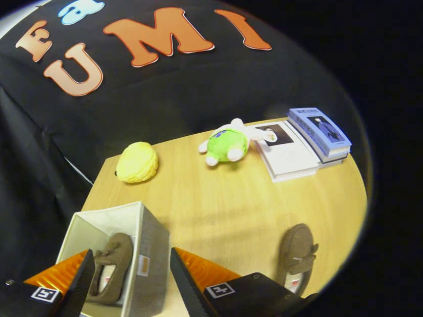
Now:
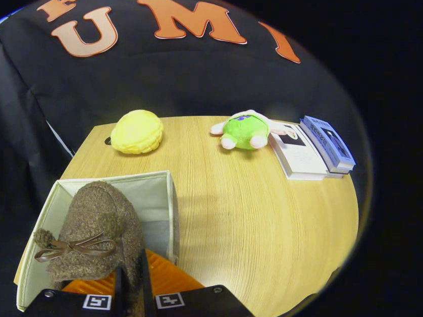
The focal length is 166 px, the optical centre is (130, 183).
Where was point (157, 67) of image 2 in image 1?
[144, 98]
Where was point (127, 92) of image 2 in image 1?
[126, 124]
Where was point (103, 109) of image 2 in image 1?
[113, 140]
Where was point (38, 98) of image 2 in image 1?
[53, 137]
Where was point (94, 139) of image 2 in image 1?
[106, 171]
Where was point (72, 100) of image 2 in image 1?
[82, 136]
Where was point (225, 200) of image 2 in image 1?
[210, 213]
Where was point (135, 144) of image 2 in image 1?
[134, 175]
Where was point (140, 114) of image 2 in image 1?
[136, 147]
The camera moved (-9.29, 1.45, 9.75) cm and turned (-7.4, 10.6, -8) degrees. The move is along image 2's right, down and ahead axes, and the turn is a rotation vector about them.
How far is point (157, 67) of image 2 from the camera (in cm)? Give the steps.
In image 1: (144, 98)
Lens distortion: too large to triangulate
Depth ≈ 49.4 cm
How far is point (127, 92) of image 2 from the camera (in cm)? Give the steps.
In image 1: (126, 124)
Lens distortion: too large to triangulate
Depth ≈ 63.3 cm
